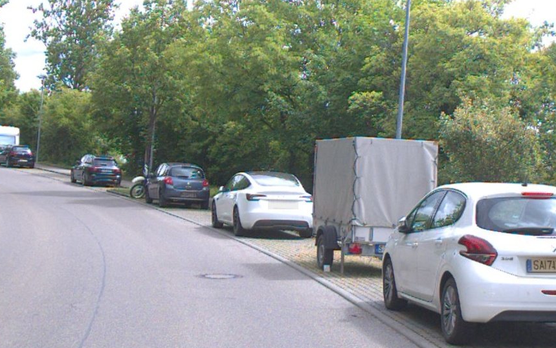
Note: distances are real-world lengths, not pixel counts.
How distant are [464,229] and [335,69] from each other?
79.3 ft

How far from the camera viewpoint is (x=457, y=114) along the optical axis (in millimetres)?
23409

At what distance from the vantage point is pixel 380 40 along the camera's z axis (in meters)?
30.7

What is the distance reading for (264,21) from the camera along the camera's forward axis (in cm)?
3604

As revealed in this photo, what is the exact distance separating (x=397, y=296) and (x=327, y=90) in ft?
63.4

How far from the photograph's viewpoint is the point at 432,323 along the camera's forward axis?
11207mm

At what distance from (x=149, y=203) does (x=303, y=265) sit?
70.3 ft

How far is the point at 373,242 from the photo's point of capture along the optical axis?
15.8 metres

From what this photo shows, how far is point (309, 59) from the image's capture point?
3531cm

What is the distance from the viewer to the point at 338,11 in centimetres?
3601

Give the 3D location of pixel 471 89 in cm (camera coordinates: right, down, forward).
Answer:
(465, -192, 2506)

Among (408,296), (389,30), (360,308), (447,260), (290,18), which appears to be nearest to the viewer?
(447,260)

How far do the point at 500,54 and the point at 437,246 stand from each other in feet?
53.7

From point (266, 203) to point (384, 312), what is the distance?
1184 cm

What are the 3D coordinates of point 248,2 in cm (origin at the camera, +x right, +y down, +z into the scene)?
(-107, -610, 3898)

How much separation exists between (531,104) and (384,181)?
10824 mm

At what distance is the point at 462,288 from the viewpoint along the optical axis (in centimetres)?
956

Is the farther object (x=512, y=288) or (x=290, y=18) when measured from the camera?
(x=290, y=18)

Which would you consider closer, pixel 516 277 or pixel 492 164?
pixel 516 277

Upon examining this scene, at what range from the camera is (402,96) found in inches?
1119

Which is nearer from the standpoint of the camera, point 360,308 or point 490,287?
point 490,287

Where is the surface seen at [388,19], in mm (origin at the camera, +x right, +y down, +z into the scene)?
(3324, -4401, 31270)

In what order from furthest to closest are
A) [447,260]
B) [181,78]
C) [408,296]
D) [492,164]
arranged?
1. [181,78]
2. [492,164]
3. [408,296]
4. [447,260]
